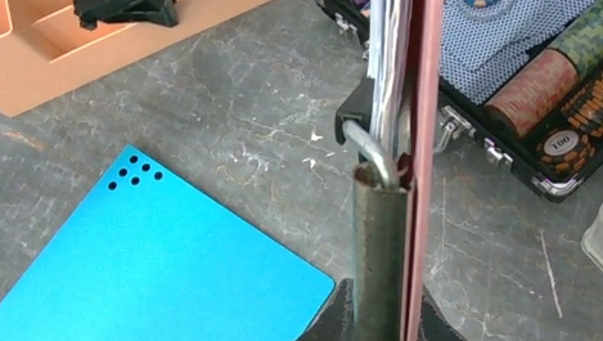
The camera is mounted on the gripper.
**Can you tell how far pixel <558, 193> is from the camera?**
Approximately 15.2in

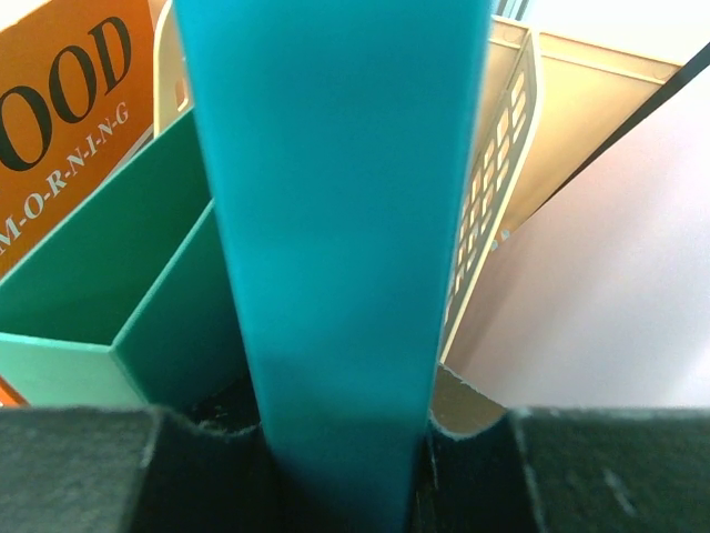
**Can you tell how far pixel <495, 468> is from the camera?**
Approximately 1.4in

